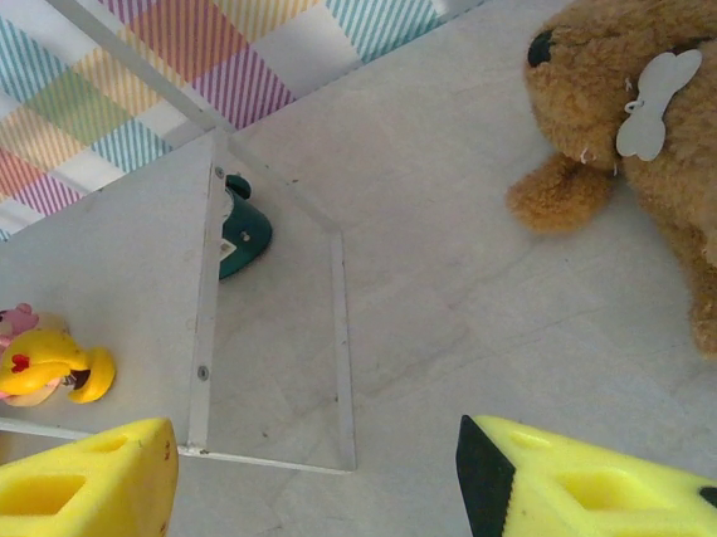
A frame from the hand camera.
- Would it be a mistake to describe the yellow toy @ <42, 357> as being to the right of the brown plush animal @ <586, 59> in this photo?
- yes
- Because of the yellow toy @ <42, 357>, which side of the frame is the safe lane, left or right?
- right
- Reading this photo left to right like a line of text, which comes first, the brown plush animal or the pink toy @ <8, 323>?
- the pink toy
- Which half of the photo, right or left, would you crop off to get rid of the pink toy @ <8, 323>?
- left
